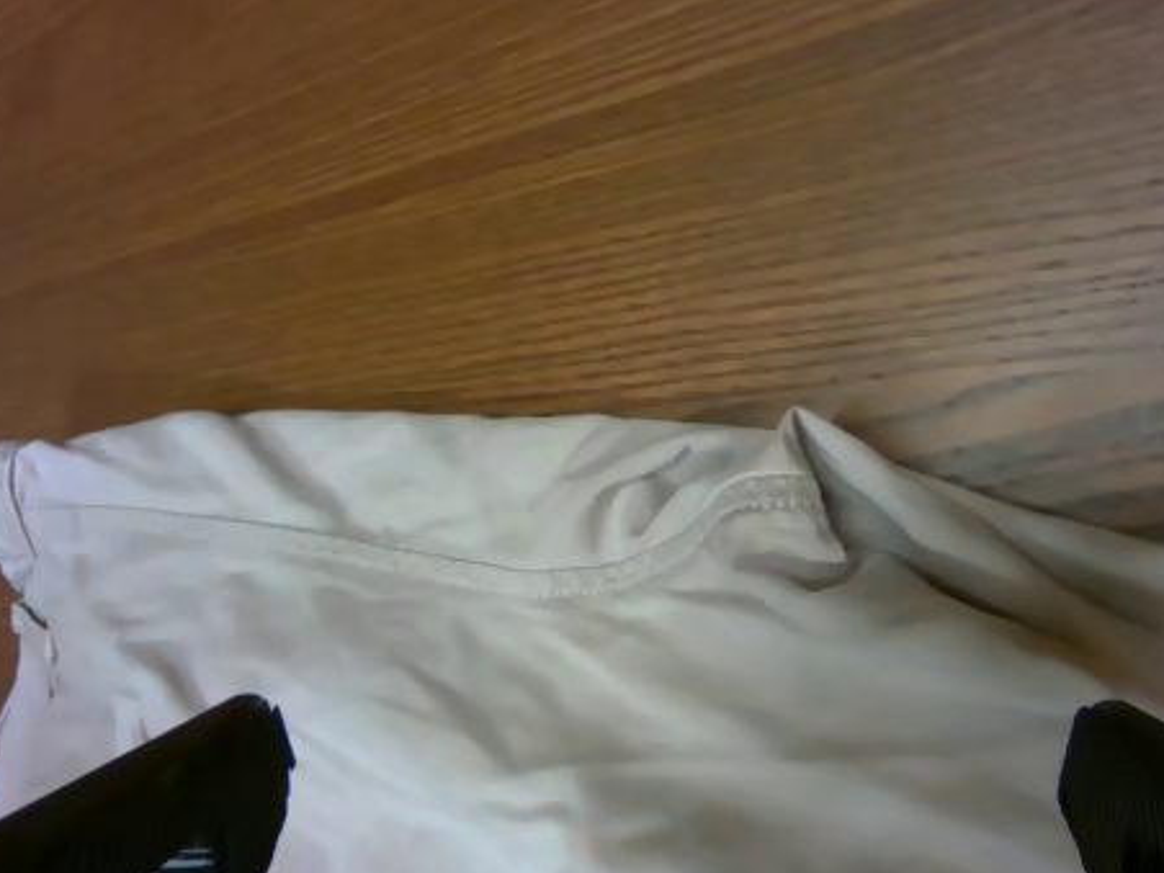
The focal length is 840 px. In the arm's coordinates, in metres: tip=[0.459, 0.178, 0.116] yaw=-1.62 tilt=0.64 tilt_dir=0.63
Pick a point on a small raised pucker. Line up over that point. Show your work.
Small raised pucker: pixel (807, 467)
Where the gripper would land: (878, 608)
Offset right in the picture ≈ -0.017 m
Offset up in the picture ≈ 0.033 m
Picture right, in the arm's axes = (cos(yaw), sin(yaw)) = (cos(-1.62), sin(-1.62)) = (-0.049, -0.999)
Picture up, in the arm's axes = (-sin(yaw), cos(yaw)) = (0.999, -0.049)
Move = offset right × picture right + offset up × picture up = -0.017 × (-0.049, -0.999) + 0.033 × (0.999, -0.049) = (0.034, 0.015) m
Target = tip + move = (0.459, 0.178) + (0.034, 0.015) = (0.493, 0.193) m
Length of the move = √(0.034² + 0.015²) = 0.037 m
Lined up before moving (within 0.02 m)? 0.037 ≥ 0.02, so no
